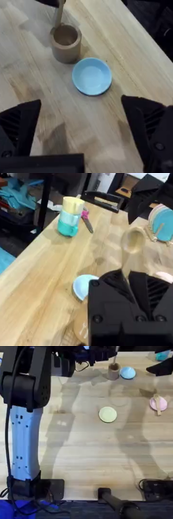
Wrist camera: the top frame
between point x=35, y=18 and point x=97, y=161 which is further from camera
(A) point x=35, y=18
(B) point x=97, y=161
-> A
Camera-wise, point x=142, y=25 or the small plate at x=91, y=76, which is closer?
(A) the small plate at x=91, y=76
(B) point x=142, y=25
-> A
Point x=39, y=152 — depth?
(A) 30.7 cm
(B) 55.5 cm
-> A
